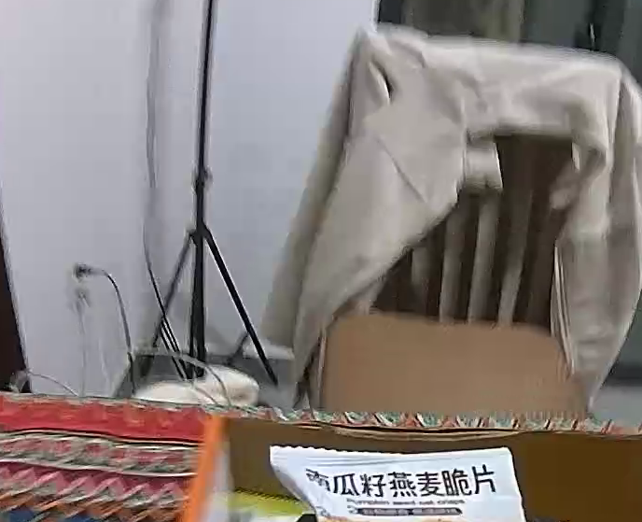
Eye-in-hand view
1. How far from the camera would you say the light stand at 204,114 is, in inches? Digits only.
60
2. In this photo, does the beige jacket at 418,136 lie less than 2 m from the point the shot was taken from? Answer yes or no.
yes
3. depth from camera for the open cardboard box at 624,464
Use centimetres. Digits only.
32
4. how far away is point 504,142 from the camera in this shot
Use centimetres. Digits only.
103
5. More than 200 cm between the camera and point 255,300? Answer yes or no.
no
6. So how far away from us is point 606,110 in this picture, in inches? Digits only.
39
